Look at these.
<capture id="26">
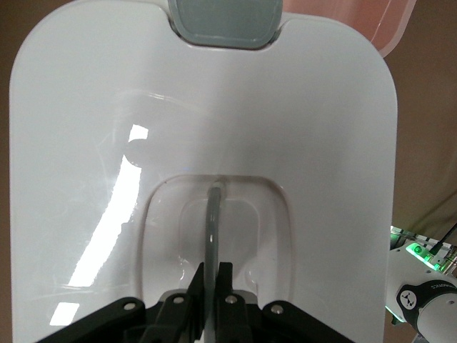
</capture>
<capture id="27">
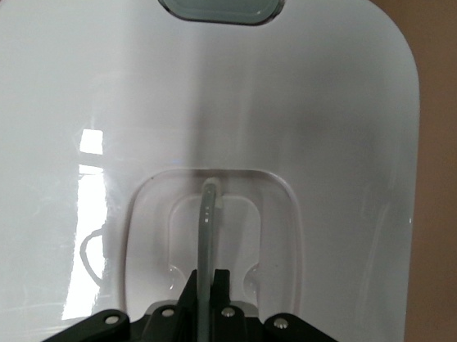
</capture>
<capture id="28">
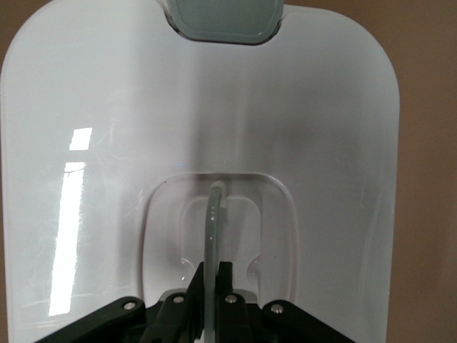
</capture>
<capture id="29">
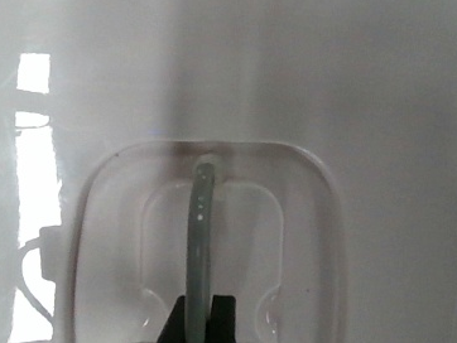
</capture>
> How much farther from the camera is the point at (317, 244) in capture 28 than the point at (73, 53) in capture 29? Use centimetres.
3.4
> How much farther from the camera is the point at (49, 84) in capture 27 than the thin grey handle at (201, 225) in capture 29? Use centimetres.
3.3
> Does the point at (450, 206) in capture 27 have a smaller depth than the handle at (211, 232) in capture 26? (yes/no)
No
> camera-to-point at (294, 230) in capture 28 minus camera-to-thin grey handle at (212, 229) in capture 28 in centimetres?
5.0
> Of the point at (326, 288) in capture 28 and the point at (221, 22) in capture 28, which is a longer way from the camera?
point at (326, 288) in capture 28
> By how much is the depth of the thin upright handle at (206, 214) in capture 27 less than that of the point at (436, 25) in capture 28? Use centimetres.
14.9
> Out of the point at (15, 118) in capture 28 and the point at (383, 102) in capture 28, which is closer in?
point at (15, 118) in capture 28
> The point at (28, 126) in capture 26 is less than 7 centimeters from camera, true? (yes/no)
No
